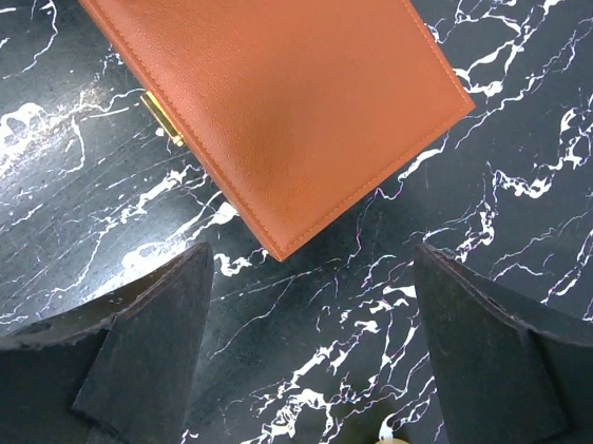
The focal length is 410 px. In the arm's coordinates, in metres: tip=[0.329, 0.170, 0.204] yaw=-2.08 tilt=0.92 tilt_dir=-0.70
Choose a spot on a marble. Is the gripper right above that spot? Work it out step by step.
Marble: pixel (534, 189)
Where the gripper would land: (272, 234)
Offset right in the picture ≈ 0.267 m
Offset up in the picture ≈ 0.033 m
Picture right, in the arm's axes = (cos(yaw), sin(yaw)) = (cos(-2.08), sin(-2.08)) = (-0.487, -0.873)
Picture up, in the arm's axes = (-sin(yaw), cos(yaw)) = (0.873, -0.487)
Move = offset right × picture right + offset up × picture up = 0.267 × (-0.487, -0.873) + 0.033 × (0.873, -0.487) = (-0.101, -0.249) m
New position = tip + move = (0.329, 0.170) + (-0.101, -0.249) = (0.228, -0.079) m
Distance to move = √((-0.101)² + (-0.249)²) = 0.269 m
Lined up (within 0.02 m)? 0.269 ≥ 0.02, so no
